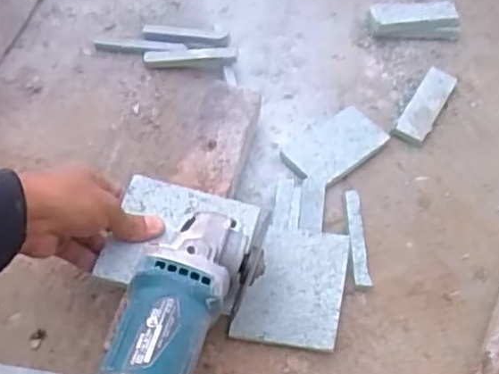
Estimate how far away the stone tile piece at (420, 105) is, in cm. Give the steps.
Edges: (443, 70), (404, 140)
Real span ~ 8.3 cm
Span in the image = sqrt((443 - 404)**2 + (140 - 70)**2) = 80 px
Focal length ~ 650 px
Depth = focal length * real span / span in the image = 650 * 8.3 / 80 = 67.4 cm
